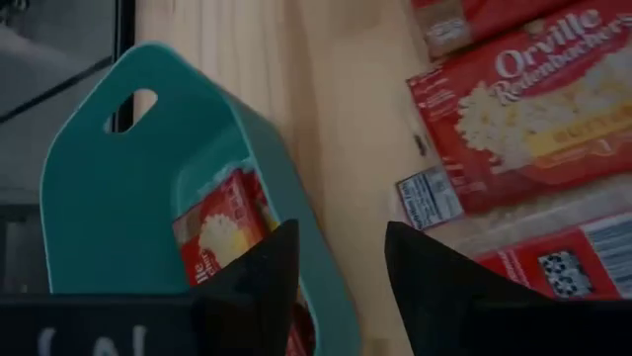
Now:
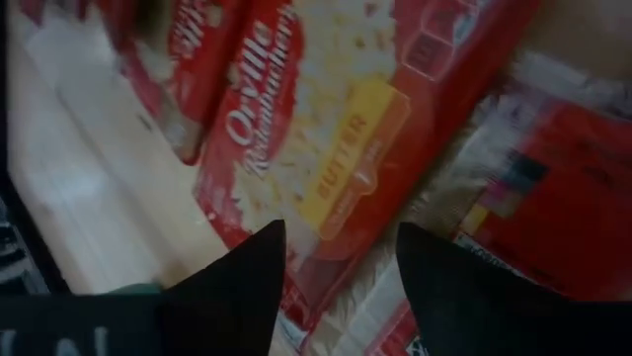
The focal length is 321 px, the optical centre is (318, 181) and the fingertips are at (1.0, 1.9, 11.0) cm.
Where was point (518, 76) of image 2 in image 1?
out of view
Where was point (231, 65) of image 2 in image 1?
[539, 22]
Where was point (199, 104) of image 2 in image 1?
[483, 24]
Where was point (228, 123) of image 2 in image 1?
[501, 55]
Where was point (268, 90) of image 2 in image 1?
[563, 55]
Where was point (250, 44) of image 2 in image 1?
[571, 20]
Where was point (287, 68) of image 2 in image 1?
[595, 50]
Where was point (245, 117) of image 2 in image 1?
[522, 60]
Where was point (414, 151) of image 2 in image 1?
out of view
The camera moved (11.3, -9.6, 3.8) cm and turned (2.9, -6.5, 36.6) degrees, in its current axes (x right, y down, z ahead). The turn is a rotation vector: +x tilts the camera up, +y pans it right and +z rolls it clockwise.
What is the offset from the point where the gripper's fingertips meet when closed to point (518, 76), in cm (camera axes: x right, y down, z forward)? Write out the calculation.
In image 1: out of view, so can't triangulate
Estimated depth ≈ 9.6 cm
Right of the camera = (x - centre x) × depth / focal length = (518 - 318) × 9.6 / 321 = 6.0 cm
Down from the camera = (y - centre y) × depth / focal length = (76 - 181) × 9.6 / 321 = -3.1 cm
From the fingertips = (right, down, depth) - fingertips = (6.0, -3.1, 9.6) - (1.0, 1.9, 11.0) = (5.0, -5.0, -1.4) cm
Would closing now pinch that exact spot? no
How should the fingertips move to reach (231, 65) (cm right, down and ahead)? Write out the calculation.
In image 1: (539, 22)
Lens distortion: small
Corrected for the turn = (539, 22) rotated by (-2.9, 6.5, -36.6) degrees = (442, -82)
Parallax in x = 442 - 231 = 211 px
Pixels from centre = 442 - 318 = 124 px
Depth = (focal length × move right - pixels from centre × move ahead) / parallax = (321 × 11.3 - 124 × 3.8) / 211 = (3627.3 - 471.2) / 211 = 3156.1 / 211 = 15.0 cm
Right of the camera = (x - centre x) × depth / focal length = (231 - 318) × 15.0 / 321 = -4.1 cm
Down from the camera = (y - centre y) × depth / focal length = (65 - 181) × 15.0 / 321 = -5.4 cm
From the fingertips = (right, down, depth) - fingertips = (-4.1, -5.4, 15.0) - (1.0, 1.9, 11.0) = (-5.1, -7.3, 4.0) cm
Would closing now pinch that exact spot? no
